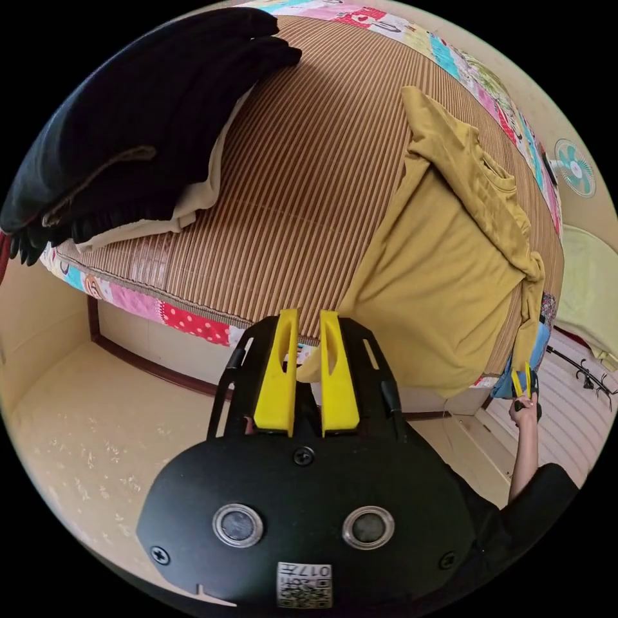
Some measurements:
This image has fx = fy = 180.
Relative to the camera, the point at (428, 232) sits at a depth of 29 centimeters.
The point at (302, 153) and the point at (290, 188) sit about 7 centimeters from each other.
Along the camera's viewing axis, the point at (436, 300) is 34 centimeters out.
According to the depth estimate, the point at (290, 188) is 25 centimeters from the camera.
